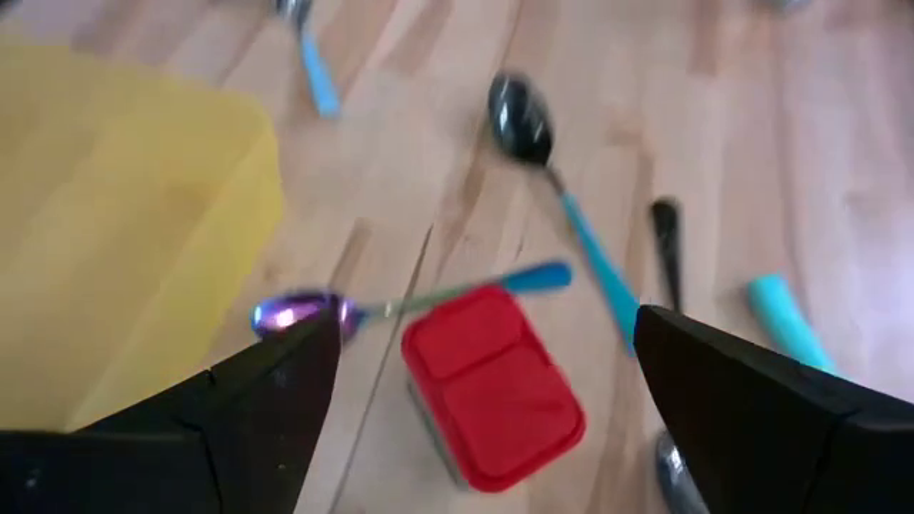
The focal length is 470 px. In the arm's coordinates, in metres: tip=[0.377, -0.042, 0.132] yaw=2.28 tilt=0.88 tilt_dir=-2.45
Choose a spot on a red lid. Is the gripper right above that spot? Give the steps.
Red lid: pixel (503, 404)
Where the gripper would land: (479, 395)
Offset right in the image ≈ 0.008 m
Offset up in the image ≈ -0.003 m
Image right, in the arm's axes = (cos(yaw), sin(yaw)) = (cos(2.28), sin(2.28)) = (-0.651, 0.759)
Image up, in the arm's axes = (-sin(yaw), cos(yaw)) = (-0.759, -0.651)
Move = offset right × image right + offset up × image up = 0.008 × (-0.651, 0.759) + (-0.003) × (-0.759, -0.651) = (-0.003, 0.008) m
New position = tip + move = (0.377, -0.042) + (-0.003, 0.008) = (0.374, -0.034) m
Distance to move = √((-0.003)² + 0.008²) = 0.009 m
Lined up (within 0.02 m)? 0.009 < 0.02, so yes
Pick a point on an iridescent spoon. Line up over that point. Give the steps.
Iridescent spoon: pixel (283, 309)
Where the gripper would land: (479, 395)
Offset right in the image ≈ -0.094 m
Offset up in the image ≈ 0.055 m
Image right, in the arm's axes = (cos(yaw), sin(yaw)) = (cos(2.28), sin(2.28)) = (-0.651, 0.759)
Image up, in the arm's axes = (-sin(yaw), cos(yaw)) = (-0.759, -0.651)
Move = offset right × image right + offset up × image up = -0.094 × (-0.651, 0.759) + 0.055 × (-0.759, -0.651) = (0.019, -0.107) m
New position = tip + move = (0.377, -0.042) + (0.019, -0.107) = (0.396, -0.149) m
Distance to move = √(0.019² + (-0.107)²) = 0.109 m
Lined up to begin with (within 0.02 m)? 0.109 ≥ 0.02, so no
